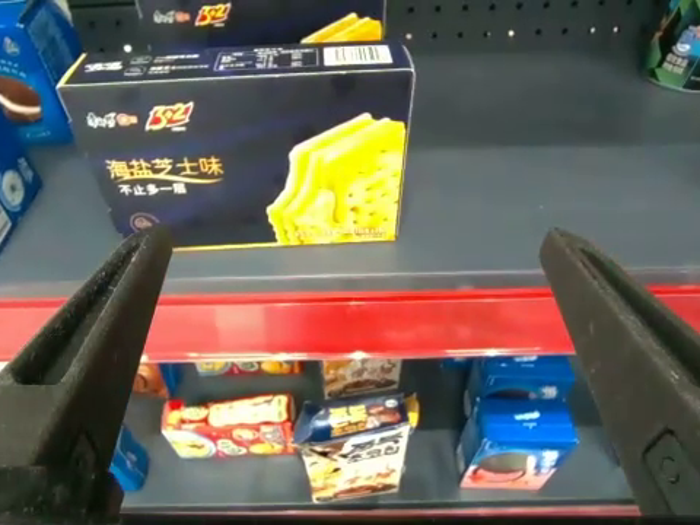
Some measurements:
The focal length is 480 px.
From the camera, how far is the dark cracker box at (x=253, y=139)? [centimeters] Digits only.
23.4
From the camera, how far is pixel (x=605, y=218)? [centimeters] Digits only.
30.7
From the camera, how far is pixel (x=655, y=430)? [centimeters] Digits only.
8.8
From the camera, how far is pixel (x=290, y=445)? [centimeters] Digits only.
58.6
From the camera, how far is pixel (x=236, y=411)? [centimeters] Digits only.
55.8
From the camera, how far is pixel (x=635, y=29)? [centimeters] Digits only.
46.9
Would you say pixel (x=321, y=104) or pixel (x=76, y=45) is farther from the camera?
pixel (x=76, y=45)
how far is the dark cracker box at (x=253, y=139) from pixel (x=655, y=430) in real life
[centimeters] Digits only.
20.0
